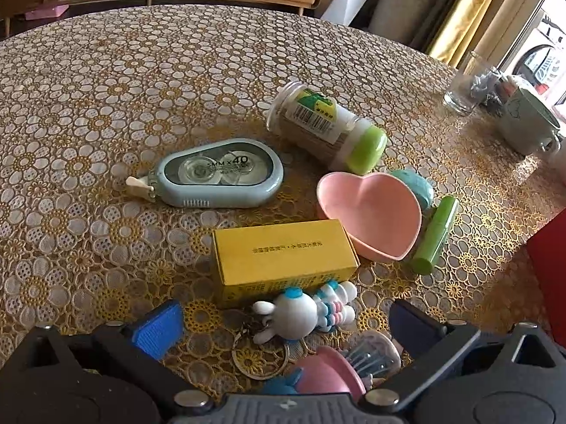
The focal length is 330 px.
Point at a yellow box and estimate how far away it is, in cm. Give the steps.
Pixel: (282, 252)
Opposite edges: (282, 223), (288, 286)
Size in pixels = √((288 - 282)² + (286 - 223)²) = 63 px
Real size ≈ 3.2 cm
Distance from the camera = focal length × real size / size in pixels = 330 × 3.2 / 63 = 16.8 cm
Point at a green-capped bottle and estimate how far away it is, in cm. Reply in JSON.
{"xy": [325, 129], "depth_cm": 20.9}
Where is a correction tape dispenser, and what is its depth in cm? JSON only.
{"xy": [221, 172], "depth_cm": 19.5}
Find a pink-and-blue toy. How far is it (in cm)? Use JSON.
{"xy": [325, 373], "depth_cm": 13.0}
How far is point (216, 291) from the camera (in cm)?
15.8
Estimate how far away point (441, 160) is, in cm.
29.6
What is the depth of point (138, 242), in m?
0.170
